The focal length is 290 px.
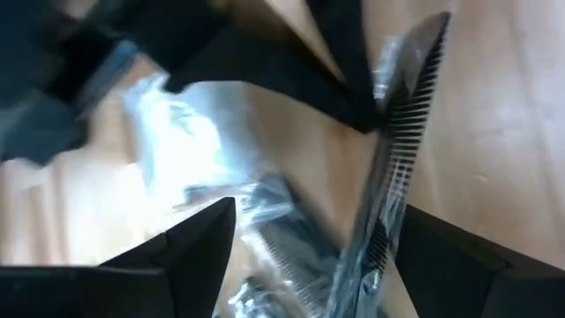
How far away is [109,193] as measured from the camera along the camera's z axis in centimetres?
19.2

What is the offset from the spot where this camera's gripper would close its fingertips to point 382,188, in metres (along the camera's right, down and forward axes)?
(0.028, -0.007, 0.002)

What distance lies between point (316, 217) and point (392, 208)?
1.49 inches

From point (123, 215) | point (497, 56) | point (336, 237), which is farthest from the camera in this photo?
point (123, 215)

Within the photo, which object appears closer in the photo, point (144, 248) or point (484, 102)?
point (144, 248)

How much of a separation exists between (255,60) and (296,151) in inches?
2.32

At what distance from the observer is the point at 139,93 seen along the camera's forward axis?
164 millimetres

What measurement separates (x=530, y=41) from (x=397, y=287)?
0.327 ft

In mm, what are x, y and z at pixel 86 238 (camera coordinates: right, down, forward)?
(-140, 56, 203)

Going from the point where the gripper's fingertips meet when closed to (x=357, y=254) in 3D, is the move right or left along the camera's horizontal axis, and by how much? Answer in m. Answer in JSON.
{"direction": "right", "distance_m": 0.021}

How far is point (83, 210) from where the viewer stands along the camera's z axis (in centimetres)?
20.4

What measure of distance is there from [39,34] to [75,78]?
0.038 feet

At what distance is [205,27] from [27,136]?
0.06 m

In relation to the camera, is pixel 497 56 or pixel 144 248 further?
pixel 497 56

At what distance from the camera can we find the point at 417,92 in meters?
0.10

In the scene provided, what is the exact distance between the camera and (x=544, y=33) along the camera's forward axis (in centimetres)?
9.5

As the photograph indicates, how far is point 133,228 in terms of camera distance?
0.18 m

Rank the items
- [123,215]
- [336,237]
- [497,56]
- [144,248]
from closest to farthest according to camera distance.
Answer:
[144,248]
[497,56]
[336,237]
[123,215]

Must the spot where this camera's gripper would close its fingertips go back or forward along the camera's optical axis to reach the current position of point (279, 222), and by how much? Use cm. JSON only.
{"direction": "forward", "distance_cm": 2.7}

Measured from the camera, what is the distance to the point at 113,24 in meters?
0.07

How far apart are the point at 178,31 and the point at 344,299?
11.4cm

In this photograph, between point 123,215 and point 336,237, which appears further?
point 123,215

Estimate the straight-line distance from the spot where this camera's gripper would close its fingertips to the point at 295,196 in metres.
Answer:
0.02

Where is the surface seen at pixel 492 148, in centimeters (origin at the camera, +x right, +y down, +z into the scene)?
(7.4, -0.4, 10.1)

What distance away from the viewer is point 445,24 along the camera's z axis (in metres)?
0.11

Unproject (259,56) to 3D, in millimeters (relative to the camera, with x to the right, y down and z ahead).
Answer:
(-7, -29, 80)

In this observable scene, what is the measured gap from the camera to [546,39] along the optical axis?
0.09 meters
